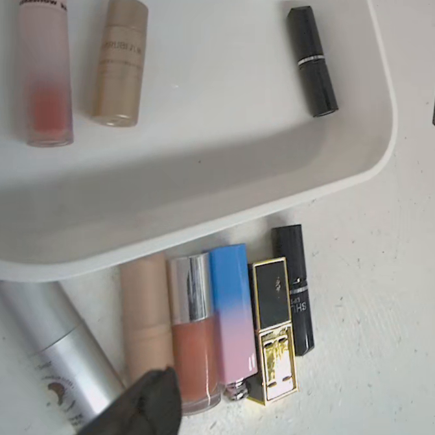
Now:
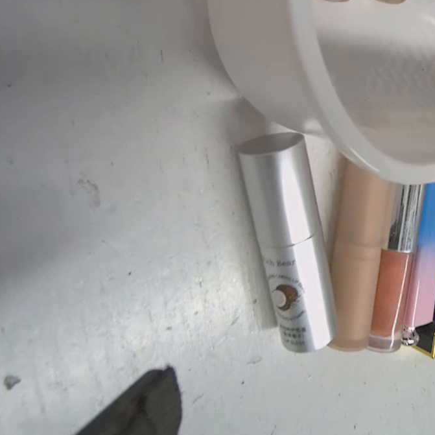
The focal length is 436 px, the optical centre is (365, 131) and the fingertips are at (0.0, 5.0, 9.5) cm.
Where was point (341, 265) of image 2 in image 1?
[133, 348]
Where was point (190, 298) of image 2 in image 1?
out of view
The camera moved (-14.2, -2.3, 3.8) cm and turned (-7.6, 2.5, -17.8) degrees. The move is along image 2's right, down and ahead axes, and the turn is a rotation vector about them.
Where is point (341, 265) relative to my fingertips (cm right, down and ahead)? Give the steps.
Same point in image 1: (133, 348)
Lens distortion: small
With the camera's turn undone = (133, 348) rotated by (7.6, -2.5, 17.8) degrees = (73, 205)
Parallax in x = 73 - 341 = -268 px
Pixels from centre = 73 - 365 = -292 px
Depth = (focal length · move right - pixels from centre · move ahead) / parallax = (436 · (-14.2) - (-292) · 3.8) / (-268) = (-6191.2 - (-1109.6)) / (-268) = -5081.6 / (-268) = 19.0 cm
Right of the camera ≈ -1.1 cm
Down from the camera ≈ 5.5 cm
From the fingertips = (right, down, depth) - fingertips = (-1.1, 5.5, 19.0) - (0.0, 5.0, 9.5) = (-1.1, 0.5, 9.5) cm
Between the fingers? no
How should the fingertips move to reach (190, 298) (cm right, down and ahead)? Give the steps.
Same point in image 1: out of view, so can't triangulate
Depth by eye ≈ 15.1 cm
Right of the camera ≈ -6.1 cm
Down from the camera ≈ 5.4 cm
From the fingertips = (right, down, depth) - fingertips = (-6.1, 5.4, 15.1) - (0.0, 5.0, 9.5) = (-6.1, 0.4, 5.6) cm
Between the fingers? no
